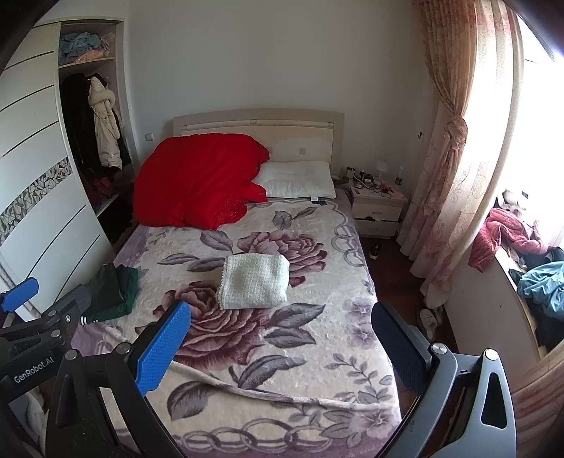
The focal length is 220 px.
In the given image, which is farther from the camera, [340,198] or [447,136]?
[340,198]

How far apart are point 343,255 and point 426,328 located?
762 millimetres

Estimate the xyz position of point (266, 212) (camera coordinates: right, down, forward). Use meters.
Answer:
(-0.081, -0.159, 1.292)

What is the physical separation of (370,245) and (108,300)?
5.770 ft

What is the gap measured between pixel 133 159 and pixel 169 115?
0.611m

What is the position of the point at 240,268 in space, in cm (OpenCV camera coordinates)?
(-15.4, 11.3, 82.8)

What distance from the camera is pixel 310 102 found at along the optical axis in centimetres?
136.0

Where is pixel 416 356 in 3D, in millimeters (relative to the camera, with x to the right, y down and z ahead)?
(59, 50, 70)

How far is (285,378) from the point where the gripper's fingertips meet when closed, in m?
0.604

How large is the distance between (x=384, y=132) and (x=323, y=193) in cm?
76.9

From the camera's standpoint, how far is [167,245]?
3.507 feet

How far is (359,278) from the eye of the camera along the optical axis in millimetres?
913

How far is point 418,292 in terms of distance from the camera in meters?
1.291

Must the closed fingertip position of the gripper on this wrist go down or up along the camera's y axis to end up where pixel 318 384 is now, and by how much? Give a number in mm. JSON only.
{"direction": "down", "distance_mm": 416}

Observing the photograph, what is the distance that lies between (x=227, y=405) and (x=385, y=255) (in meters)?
1.518

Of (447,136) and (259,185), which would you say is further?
(259,185)

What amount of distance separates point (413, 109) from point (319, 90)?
0.783m

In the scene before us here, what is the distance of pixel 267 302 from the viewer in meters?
0.759

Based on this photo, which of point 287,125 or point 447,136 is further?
point 287,125

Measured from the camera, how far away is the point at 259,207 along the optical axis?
133.4 centimetres

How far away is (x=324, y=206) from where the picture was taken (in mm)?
1355

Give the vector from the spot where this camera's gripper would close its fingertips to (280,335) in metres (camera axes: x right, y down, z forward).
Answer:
(0.000, 0.297, 0.577)

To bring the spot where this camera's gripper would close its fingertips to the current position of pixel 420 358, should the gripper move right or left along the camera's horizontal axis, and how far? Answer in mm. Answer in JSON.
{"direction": "right", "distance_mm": 58}

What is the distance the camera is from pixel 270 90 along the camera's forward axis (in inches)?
52.08

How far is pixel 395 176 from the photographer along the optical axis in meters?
1.636
